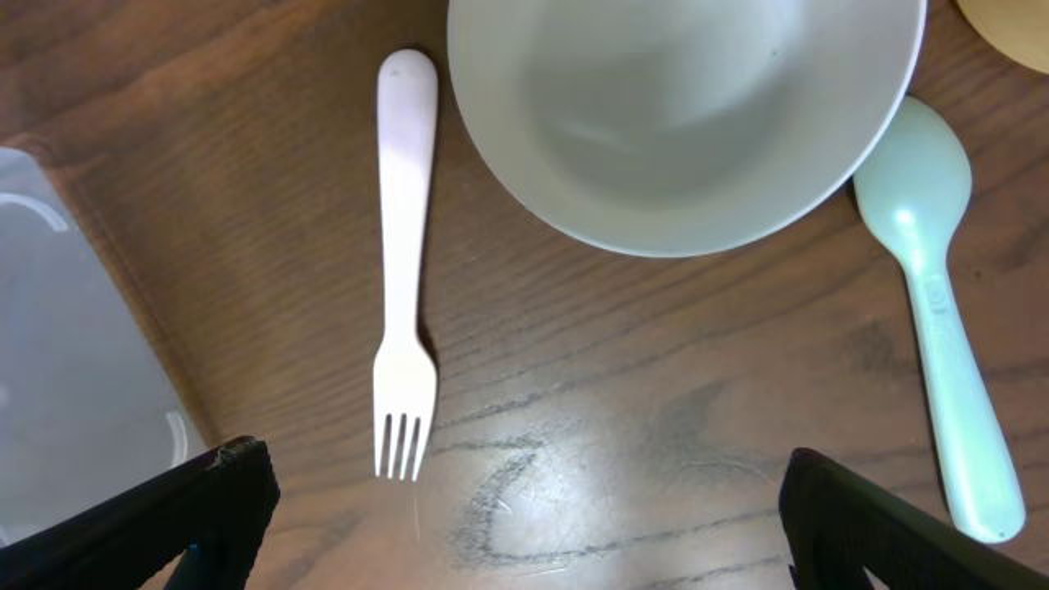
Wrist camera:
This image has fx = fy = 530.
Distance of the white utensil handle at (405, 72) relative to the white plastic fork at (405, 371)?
About 111 mm, straight-line.
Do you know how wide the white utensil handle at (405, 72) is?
Probably around 18 mm.
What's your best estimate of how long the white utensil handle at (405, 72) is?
It's 103 mm long.
